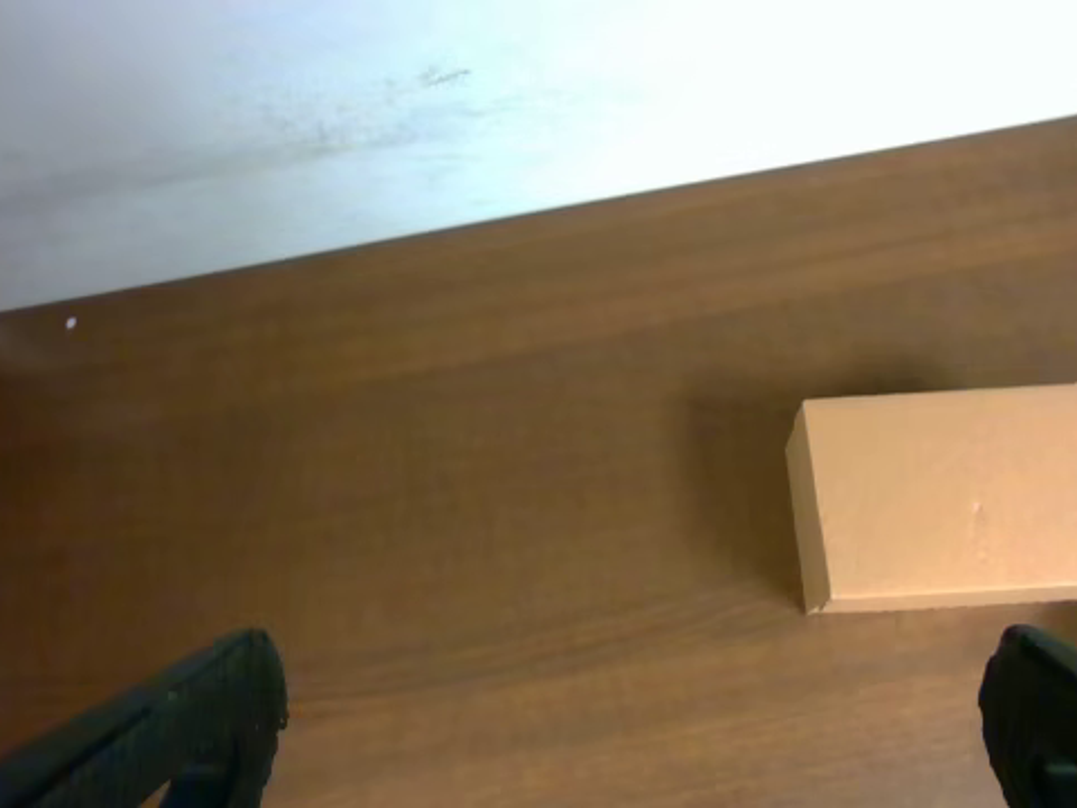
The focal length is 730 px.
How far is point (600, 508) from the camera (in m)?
0.585
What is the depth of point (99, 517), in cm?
60.1
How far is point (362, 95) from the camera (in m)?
0.554
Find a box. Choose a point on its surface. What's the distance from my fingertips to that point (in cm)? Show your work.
Where the fingertips would meet: pixel (640, 664), depth ≈ 9.5 cm
Box: pixel (961, 512), depth ≈ 46.8 cm
Forward = object depth − fingertip depth = 46.8 − 9.5 = 37.3 cm
Right of the fingertips ≈ 20.3 cm
Down from the fingertips ≈ 3.5 cm
Distance = √(forward² + right² + down²) = √(37.3² + 20.3² + 3.5²) = 42.6 cm
